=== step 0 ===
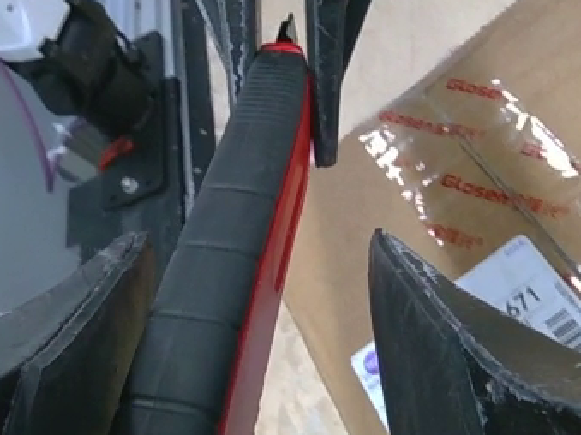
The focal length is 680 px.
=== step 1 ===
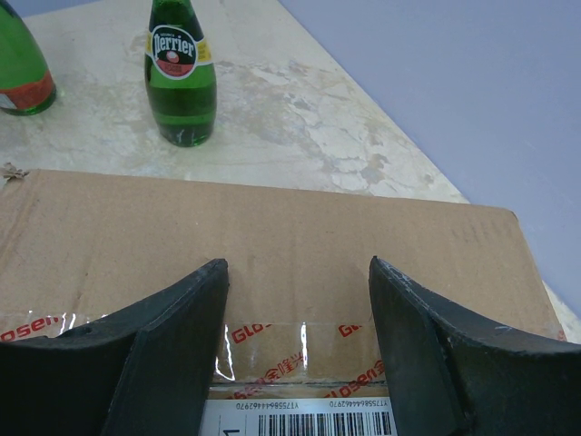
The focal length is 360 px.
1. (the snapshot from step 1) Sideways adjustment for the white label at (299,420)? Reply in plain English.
To be in line with the white label at (299,420), the fingertips should slide 0.1 inches to the right.
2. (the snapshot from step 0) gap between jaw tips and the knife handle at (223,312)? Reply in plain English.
Distance from the claw tips to the knife handle at (223,312) is estimated at 1.7 inches.
